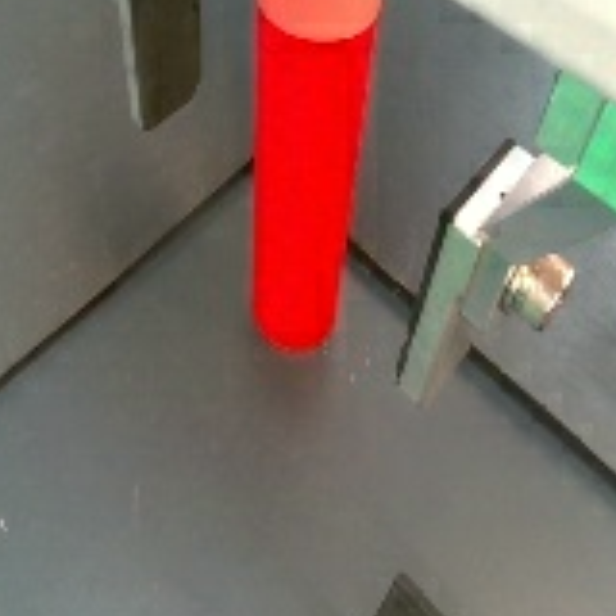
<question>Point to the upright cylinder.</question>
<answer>x=309, y=155</answer>
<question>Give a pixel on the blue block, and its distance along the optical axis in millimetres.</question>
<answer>There isn't a blue block in this view.</answer>
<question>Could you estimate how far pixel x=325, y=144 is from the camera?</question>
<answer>About 259 mm.</answer>
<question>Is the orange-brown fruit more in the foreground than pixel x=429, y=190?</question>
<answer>This photo doesn't show any orange-brown fruit.</answer>
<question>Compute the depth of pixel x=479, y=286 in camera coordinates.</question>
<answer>About 116 mm.</answer>
